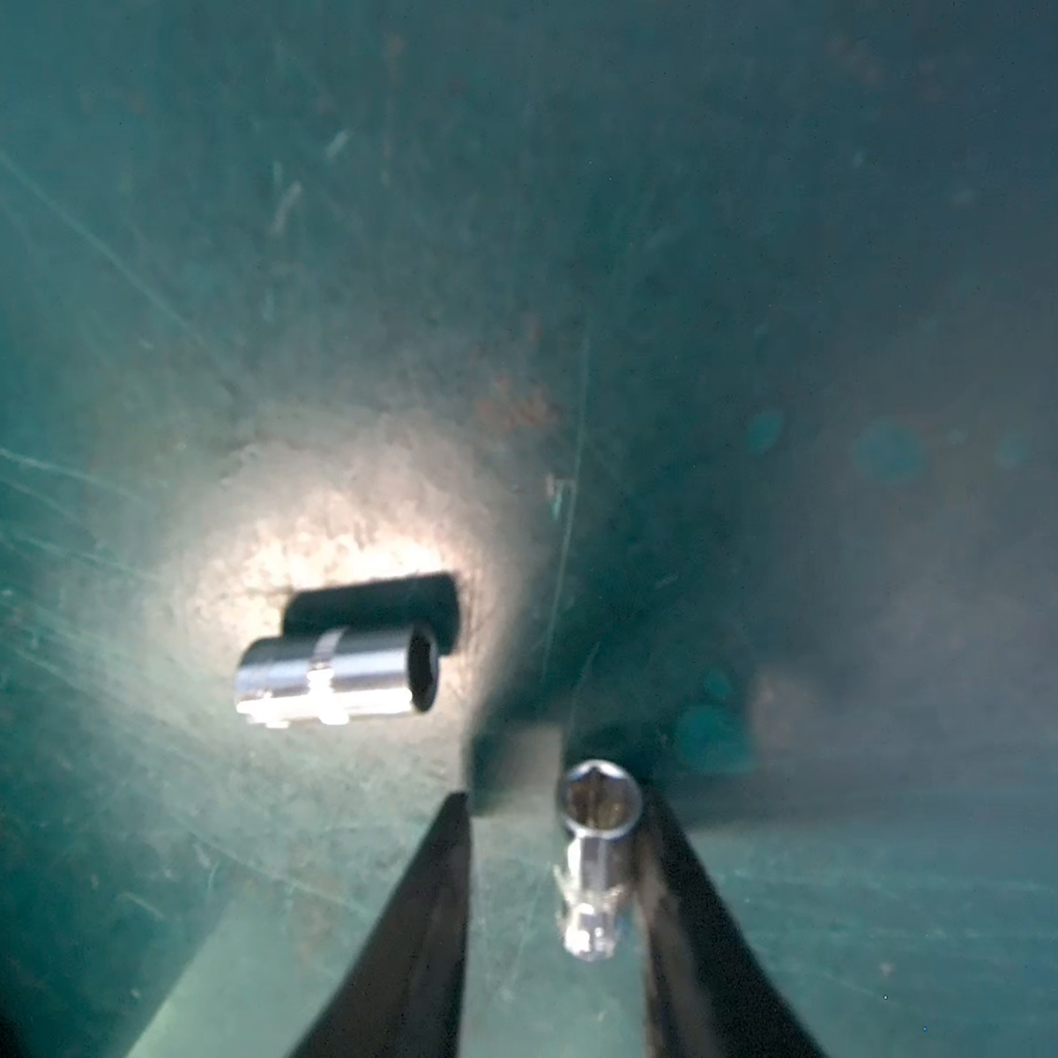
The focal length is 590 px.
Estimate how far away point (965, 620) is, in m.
0.08
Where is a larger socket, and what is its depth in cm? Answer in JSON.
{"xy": [338, 683], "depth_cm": 7.9}
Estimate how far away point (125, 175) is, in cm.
6.9
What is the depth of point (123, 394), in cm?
7.9
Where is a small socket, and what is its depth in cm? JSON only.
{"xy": [597, 851], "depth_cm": 8.4}
